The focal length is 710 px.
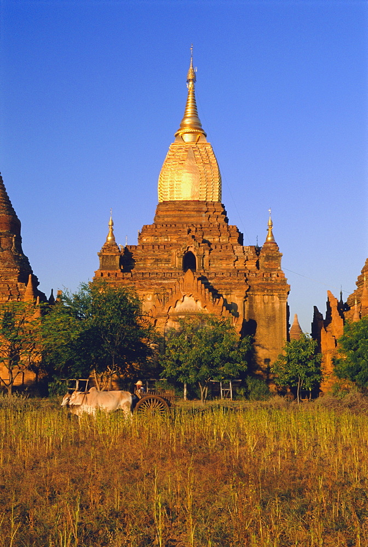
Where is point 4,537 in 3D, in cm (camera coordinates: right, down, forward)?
(-258, 380, 1016)

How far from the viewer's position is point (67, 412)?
2086 centimetres

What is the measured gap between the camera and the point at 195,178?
4628cm

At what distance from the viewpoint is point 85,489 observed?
12.5 metres

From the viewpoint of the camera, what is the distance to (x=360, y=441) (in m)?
16.9

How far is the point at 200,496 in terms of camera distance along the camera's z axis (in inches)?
473

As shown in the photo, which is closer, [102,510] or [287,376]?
[102,510]

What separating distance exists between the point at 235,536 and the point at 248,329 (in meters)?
28.0

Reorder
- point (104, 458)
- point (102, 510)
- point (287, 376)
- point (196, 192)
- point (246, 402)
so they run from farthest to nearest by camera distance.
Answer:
point (196, 192), point (287, 376), point (246, 402), point (104, 458), point (102, 510)

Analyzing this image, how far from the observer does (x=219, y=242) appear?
1679 inches

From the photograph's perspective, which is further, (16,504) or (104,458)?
(104,458)

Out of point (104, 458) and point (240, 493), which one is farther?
point (104, 458)

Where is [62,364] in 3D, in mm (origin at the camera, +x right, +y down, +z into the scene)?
(-5098, 3832, 29734)

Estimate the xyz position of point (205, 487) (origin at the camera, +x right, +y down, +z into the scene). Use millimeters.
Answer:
(371, 3776, 12461)

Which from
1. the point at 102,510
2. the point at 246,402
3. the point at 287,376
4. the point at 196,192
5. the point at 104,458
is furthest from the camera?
the point at 196,192

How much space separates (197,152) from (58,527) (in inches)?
1535

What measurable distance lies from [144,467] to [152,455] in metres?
0.92

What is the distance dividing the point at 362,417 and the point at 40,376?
1688cm

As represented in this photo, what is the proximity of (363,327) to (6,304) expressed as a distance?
16.2 m

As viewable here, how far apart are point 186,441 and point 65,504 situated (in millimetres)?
5109

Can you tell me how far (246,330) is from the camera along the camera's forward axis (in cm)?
3788

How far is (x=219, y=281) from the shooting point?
1533 inches

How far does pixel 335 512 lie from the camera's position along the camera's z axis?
11258 millimetres
